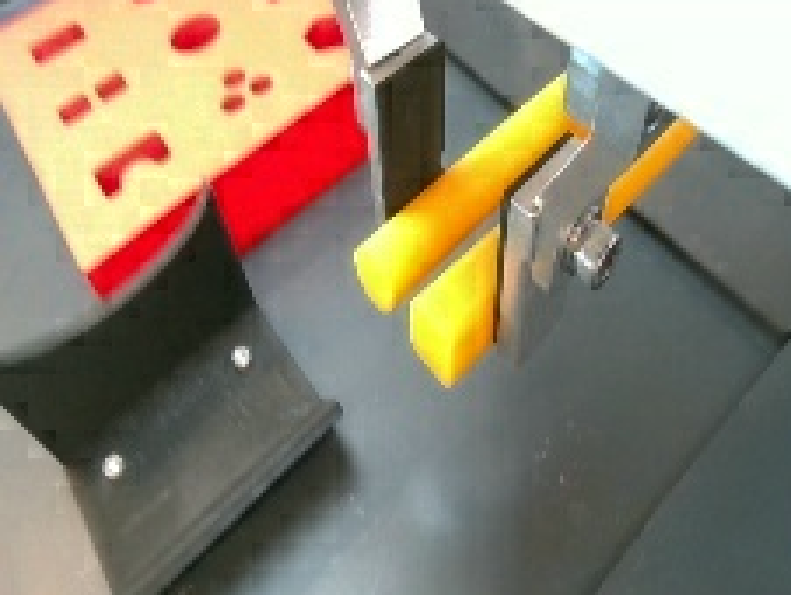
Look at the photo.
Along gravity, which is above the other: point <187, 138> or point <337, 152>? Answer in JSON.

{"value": "point <187, 138>"}

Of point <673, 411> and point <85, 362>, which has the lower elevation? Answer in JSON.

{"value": "point <673, 411>"}

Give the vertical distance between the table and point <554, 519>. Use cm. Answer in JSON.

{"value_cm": 0.0}

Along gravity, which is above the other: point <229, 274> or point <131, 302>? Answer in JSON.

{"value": "point <131, 302>"}

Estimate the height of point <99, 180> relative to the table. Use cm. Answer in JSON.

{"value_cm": 4.5}

